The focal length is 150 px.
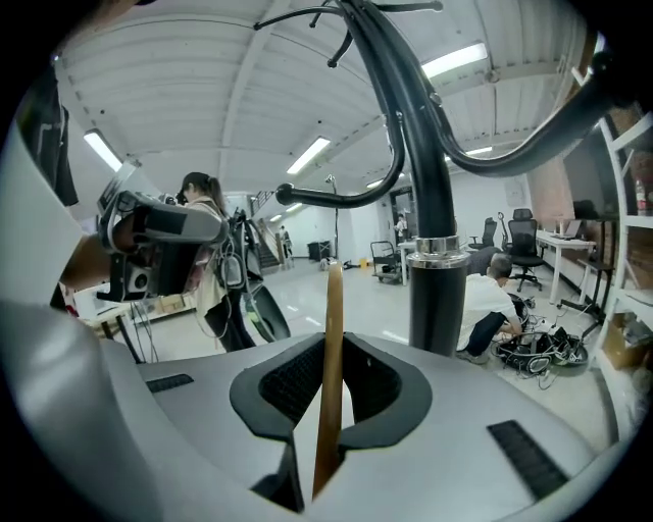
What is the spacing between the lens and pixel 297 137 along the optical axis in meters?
2.241

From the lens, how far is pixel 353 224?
442.4 centimetres

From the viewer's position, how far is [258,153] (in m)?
2.393

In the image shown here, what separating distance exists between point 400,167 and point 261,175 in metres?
4.292

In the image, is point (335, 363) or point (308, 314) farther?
point (308, 314)

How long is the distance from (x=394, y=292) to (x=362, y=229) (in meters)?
2.603

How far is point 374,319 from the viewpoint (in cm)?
174.5

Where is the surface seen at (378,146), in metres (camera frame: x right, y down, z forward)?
(0.982, -2.413, 2.769)

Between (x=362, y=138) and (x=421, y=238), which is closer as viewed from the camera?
(x=421, y=238)

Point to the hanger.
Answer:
(331,356)

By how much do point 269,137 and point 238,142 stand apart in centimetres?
54.3

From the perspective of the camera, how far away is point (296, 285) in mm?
3609

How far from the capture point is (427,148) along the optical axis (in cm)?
9.9

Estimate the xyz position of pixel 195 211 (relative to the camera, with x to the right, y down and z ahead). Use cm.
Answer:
(-12.7, -4.4, 11.1)

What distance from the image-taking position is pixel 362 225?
4570 millimetres

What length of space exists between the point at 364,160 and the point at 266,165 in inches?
91.99

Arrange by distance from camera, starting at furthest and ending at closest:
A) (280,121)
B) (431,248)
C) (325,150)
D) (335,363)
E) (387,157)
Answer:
1. (387,157)
2. (325,150)
3. (280,121)
4. (431,248)
5. (335,363)

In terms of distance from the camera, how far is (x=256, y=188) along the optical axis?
12.010 ft
